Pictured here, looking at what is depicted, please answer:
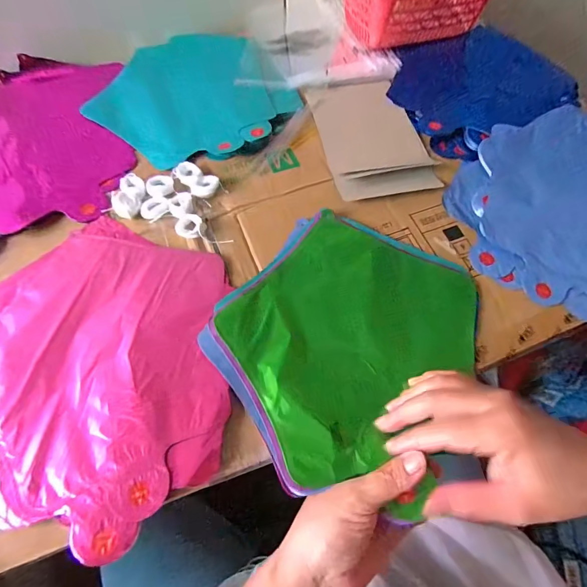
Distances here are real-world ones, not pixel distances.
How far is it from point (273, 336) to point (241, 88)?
1.138ft

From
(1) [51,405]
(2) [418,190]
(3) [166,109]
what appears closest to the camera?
(1) [51,405]

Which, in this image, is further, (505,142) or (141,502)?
(505,142)

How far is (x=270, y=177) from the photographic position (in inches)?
16.54

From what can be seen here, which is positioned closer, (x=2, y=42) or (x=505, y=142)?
(x=505, y=142)

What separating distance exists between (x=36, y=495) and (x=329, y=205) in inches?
13.96

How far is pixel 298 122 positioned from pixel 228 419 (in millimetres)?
354

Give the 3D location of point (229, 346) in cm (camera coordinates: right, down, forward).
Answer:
(-5.6, 4.7, 32.2)

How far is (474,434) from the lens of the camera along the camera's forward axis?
238 mm

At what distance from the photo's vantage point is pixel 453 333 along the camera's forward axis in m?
0.332

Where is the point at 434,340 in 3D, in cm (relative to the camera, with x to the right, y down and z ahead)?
(12.7, 4.2, 33.0)

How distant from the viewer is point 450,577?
358 millimetres

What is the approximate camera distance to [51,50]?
53.1cm

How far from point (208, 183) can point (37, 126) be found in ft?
0.798

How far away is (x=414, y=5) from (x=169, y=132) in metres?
0.360

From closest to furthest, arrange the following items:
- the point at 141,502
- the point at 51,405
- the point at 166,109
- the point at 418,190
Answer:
the point at 141,502, the point at 51,405, the point at 418,190, the point at 166,109

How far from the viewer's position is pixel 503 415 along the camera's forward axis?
232 mm

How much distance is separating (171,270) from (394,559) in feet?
1.184

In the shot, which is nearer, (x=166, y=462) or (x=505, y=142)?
(x=166, y=462)

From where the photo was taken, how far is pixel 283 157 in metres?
0.432

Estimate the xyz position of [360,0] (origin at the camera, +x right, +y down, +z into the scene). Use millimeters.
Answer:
(90, -392, 491)

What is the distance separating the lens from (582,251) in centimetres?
37.8

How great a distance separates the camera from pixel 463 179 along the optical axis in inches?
16.23
